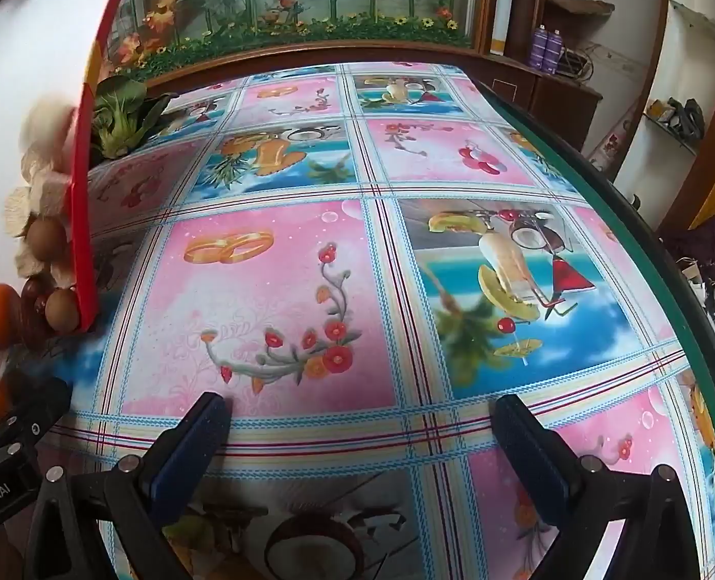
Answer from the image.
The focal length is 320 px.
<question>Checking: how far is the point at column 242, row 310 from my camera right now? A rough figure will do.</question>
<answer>14 centimetres</answer>
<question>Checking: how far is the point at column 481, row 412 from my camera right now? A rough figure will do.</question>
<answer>11 centimetres</answer>
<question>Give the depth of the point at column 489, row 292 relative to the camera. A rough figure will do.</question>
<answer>15 centimetres</answer>
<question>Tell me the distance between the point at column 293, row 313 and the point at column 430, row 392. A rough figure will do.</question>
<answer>7 centimetres</answer>
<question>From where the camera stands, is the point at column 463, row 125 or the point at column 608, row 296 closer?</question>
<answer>The point at column 608, row 296</answer>
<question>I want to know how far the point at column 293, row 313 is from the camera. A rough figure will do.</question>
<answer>14 centimetres</answer>
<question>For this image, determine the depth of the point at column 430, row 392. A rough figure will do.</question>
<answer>12 centimetres</answer>
